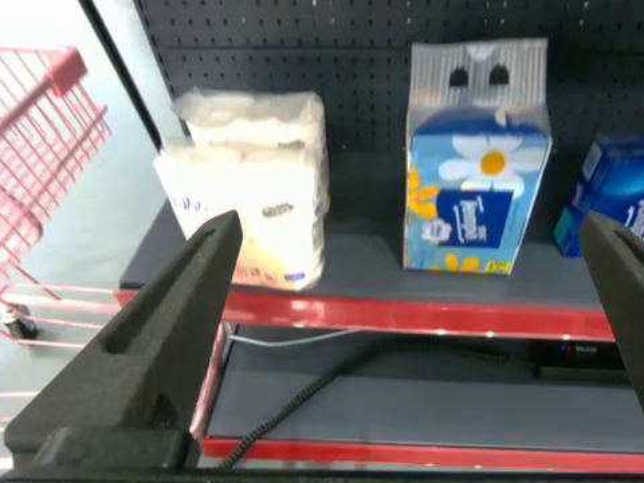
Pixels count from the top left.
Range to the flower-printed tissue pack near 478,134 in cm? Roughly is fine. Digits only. 41
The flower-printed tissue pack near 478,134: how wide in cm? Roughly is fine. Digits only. 13
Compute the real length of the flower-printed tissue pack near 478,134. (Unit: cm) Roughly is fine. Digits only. 26
